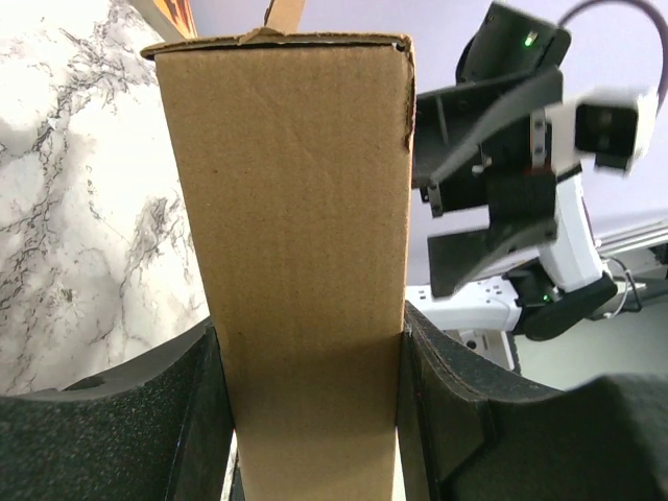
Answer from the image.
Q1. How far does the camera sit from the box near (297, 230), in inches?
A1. 3.6 in

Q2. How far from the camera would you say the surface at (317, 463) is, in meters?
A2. 0.129 m

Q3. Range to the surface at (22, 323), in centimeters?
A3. 21.5 cm

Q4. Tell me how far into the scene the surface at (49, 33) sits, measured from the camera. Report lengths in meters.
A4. 0.302 m

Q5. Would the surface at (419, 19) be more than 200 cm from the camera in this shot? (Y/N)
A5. N

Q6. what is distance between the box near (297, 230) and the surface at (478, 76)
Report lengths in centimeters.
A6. 30.0 cm

